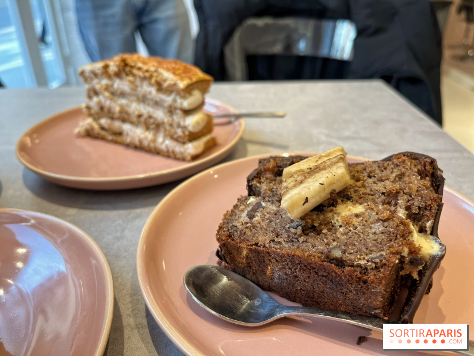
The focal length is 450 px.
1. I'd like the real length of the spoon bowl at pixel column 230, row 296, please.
about 4.8 cm
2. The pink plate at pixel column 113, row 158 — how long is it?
about 15.4 cm
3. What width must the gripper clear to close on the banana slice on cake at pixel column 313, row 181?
about 2.1 cm
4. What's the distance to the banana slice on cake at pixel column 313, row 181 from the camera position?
about 20.3 cm
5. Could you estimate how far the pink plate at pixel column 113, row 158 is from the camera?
about 33.7 cm
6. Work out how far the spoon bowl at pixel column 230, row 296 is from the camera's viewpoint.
about 20.3 cm
